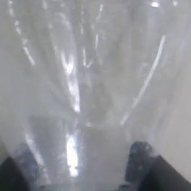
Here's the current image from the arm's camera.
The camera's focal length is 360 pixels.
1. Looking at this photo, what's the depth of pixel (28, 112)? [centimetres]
That's 12.6 centimetres.
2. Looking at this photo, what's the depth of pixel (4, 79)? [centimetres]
That's 12.5 centimetres.
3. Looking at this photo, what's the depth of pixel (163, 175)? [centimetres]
That's 9.6 centimetres.
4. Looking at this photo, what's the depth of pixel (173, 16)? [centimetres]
That's 12.9 centimetres.
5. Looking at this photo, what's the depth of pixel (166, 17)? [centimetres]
That's 12.9 centimetres.
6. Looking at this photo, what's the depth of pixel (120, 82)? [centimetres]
That's 12.9 centimetres.
